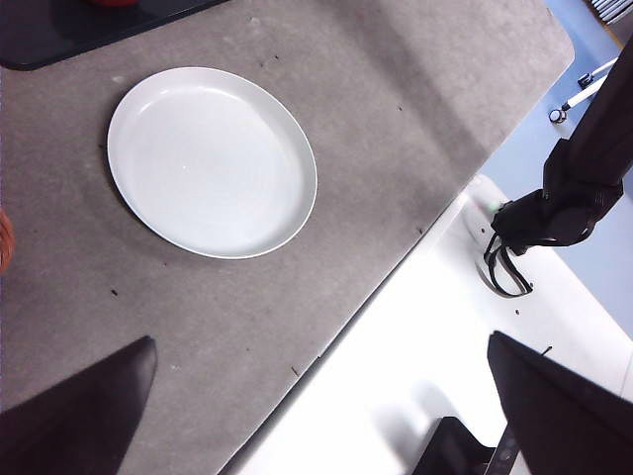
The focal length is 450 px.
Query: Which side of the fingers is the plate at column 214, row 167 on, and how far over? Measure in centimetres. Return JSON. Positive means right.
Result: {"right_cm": -10.2}
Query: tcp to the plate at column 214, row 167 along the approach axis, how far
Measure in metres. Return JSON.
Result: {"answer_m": 0.304}
